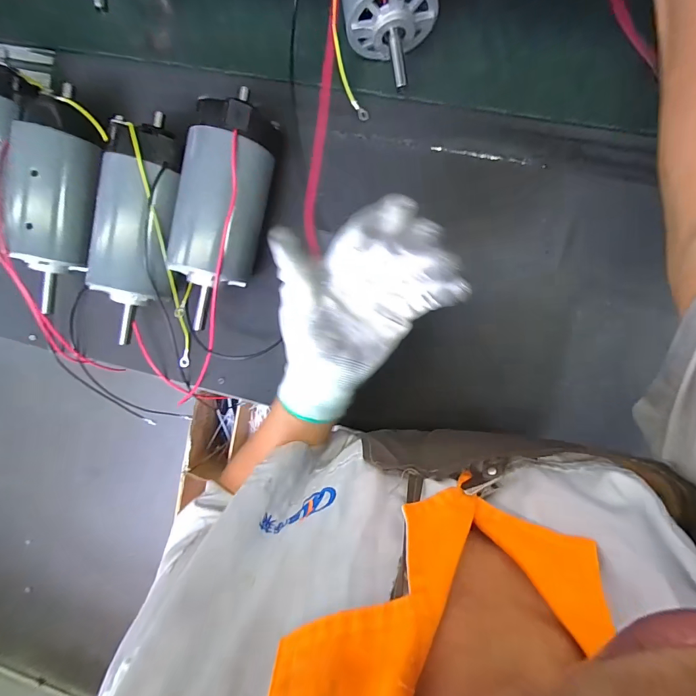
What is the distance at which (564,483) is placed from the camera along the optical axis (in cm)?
21.6

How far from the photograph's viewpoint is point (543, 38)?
34.8 cm

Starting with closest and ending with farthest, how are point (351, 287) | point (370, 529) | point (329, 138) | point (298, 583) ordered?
point (298, 583) → point (370, 529) → point (351, 287) → point (329, 138)

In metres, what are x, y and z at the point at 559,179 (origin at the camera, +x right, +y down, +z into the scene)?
(0.201, -0.159, 0.353)

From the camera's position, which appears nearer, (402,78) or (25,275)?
(402,78)

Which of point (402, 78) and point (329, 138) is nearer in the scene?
point (402, 78)

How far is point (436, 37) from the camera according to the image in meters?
0.357

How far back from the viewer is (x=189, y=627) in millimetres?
183

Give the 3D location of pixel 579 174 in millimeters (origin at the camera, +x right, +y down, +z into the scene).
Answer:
(216, -162, 348)

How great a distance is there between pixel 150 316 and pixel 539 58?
1.598 feet

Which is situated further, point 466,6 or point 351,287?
point 466,6

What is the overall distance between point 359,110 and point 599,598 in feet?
1.348

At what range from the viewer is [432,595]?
17.1 cm

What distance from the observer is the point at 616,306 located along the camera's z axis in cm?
35.4

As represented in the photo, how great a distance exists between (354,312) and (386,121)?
0.737 ft

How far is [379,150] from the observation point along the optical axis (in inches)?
14.88

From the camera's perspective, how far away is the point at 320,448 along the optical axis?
342 millimetres

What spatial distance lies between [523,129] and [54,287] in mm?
523

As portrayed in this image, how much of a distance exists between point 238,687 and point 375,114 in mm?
443

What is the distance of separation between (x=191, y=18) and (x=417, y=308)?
0.405m

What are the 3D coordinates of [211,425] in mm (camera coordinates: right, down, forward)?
(-334, 189, 912)

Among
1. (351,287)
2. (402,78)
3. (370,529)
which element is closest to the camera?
(370,529)

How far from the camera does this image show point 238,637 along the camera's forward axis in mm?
171
